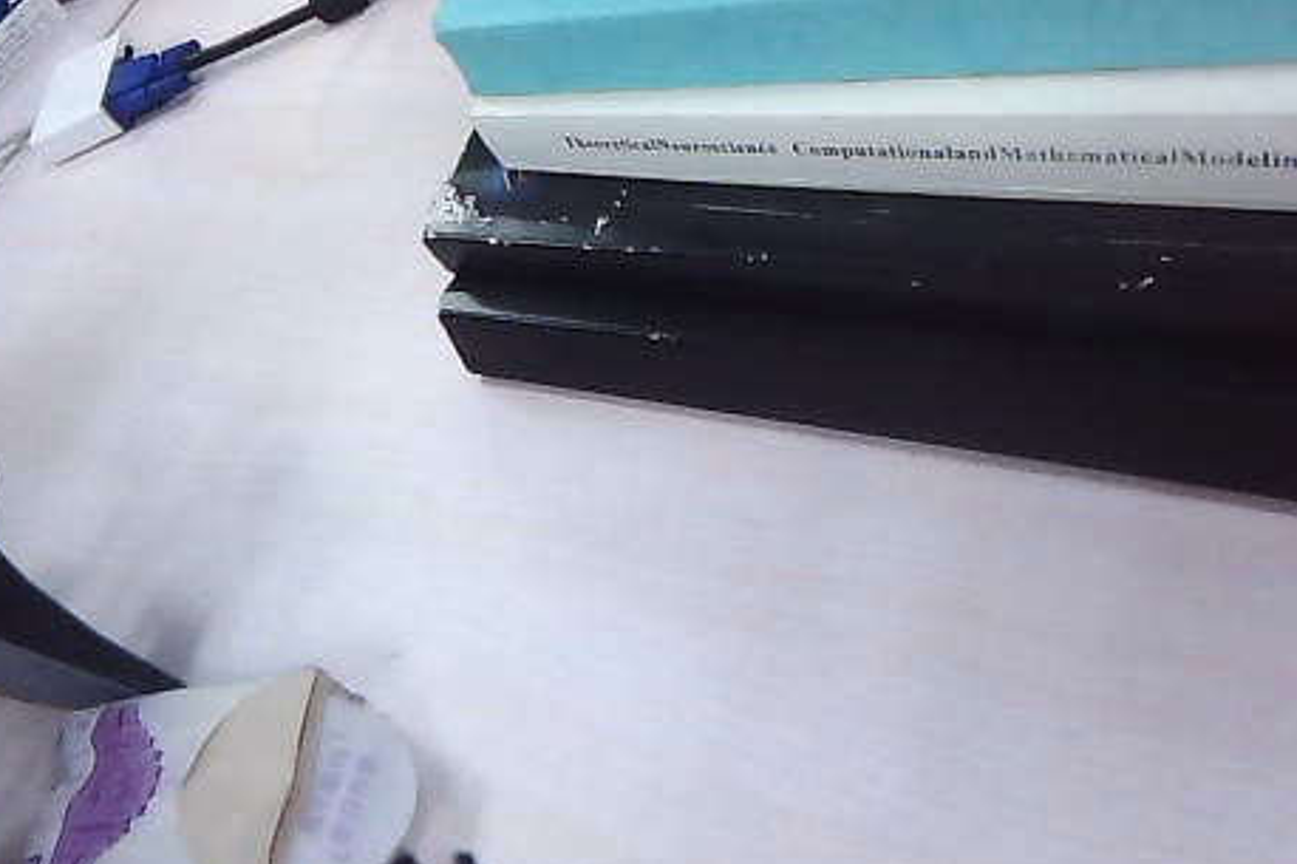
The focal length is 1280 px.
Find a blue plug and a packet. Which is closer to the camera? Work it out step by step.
Blue plug: pixel (140, 80), depth ≈ 55.1 cm
Packet: pixel (213, 791), depth ≈ 28.6 cm
Compare the depths: 28.6 < 55.1
Answer: packet
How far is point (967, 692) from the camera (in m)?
0.260
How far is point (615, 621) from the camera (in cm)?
30.5
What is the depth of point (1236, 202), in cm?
24.2
